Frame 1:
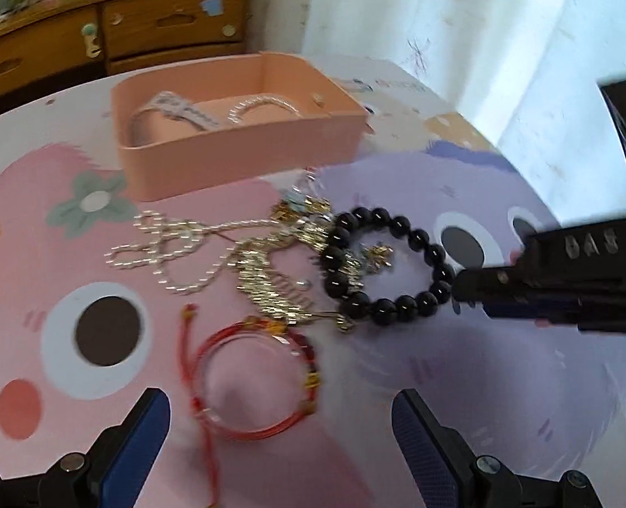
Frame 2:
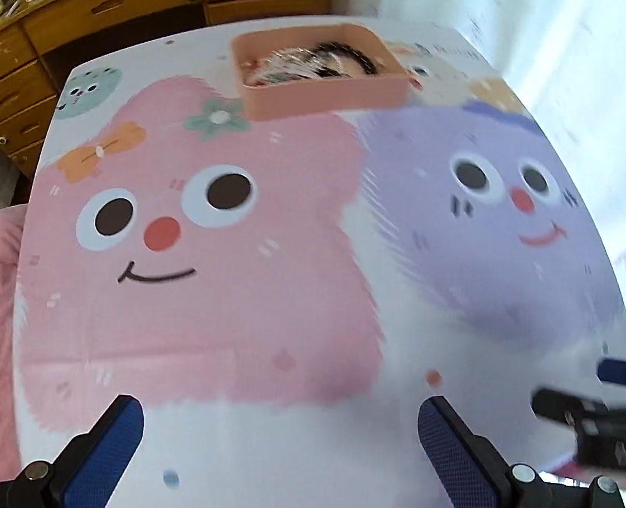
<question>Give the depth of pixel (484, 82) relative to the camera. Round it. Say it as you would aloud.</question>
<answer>Forty-two centimetres.</answer>
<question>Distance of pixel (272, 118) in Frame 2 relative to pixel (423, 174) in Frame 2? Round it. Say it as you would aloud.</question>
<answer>Sixteen centimetres.</answer>
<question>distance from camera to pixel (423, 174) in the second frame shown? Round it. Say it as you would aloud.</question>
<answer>Thirty-two centimetres.</answer>
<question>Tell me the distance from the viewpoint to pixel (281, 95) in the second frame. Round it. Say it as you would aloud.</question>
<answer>Thirty-one centimetres.</answer>
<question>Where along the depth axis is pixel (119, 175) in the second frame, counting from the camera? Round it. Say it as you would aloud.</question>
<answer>Thirty centimetres.</answer>
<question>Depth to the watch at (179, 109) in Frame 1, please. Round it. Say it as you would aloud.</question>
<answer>Nineteen centimetres.</answer>
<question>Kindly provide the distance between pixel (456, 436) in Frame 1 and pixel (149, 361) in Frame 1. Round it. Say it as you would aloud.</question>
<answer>Fourteen centimetres.</answer>
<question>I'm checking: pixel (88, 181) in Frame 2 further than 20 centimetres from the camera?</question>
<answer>Yes.</answer>
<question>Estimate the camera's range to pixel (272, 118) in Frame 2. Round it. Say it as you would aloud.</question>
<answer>Thirty-four centimetres.</answer>
